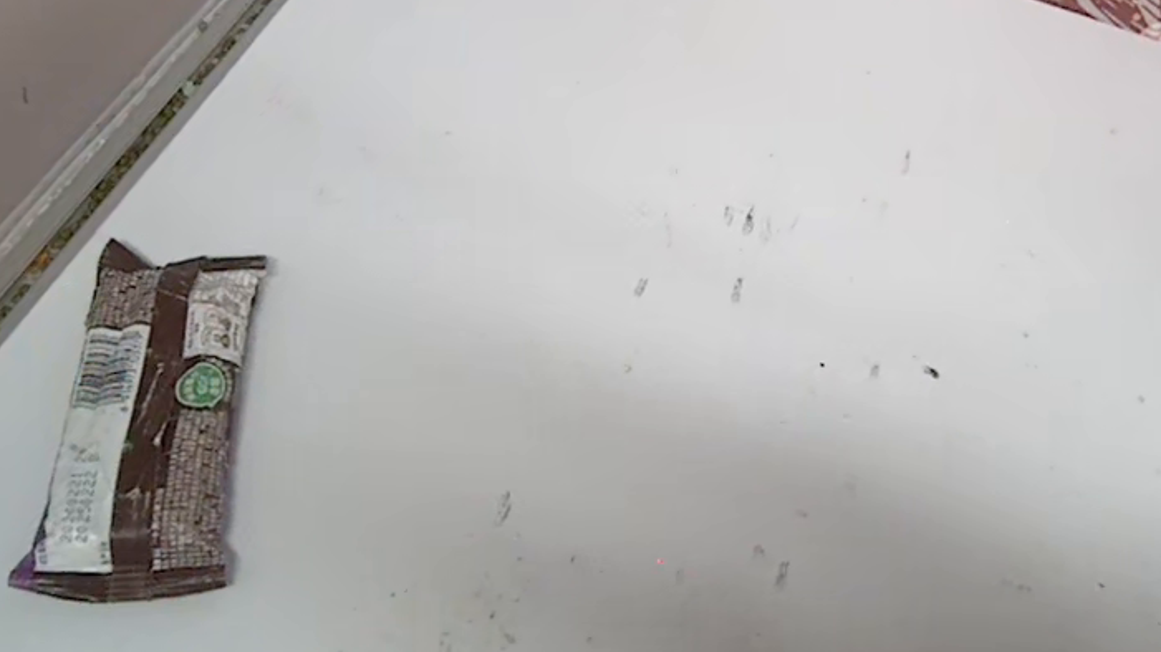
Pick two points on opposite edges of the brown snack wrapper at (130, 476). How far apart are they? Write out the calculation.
Physical span ≈ 11.2 cm
Endpoints: (116, 599), (156, 265)
Span in the image = √((156 − 116)² + (599 − 265)²) = 336 px
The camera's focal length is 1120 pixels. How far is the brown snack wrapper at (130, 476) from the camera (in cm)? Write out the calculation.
Distance from the camera = focal length × physical span / span in the image = 1120 × 11.2 / 336 = 37.3 cm
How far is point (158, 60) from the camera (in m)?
0.551
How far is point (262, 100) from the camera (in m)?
0.481
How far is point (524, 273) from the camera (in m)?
0.448
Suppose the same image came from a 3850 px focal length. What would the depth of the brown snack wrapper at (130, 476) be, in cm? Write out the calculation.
Distance from the camera = focal length × physical span / span in the image = 3850 × 11.2 / 336 = 128.3 cm
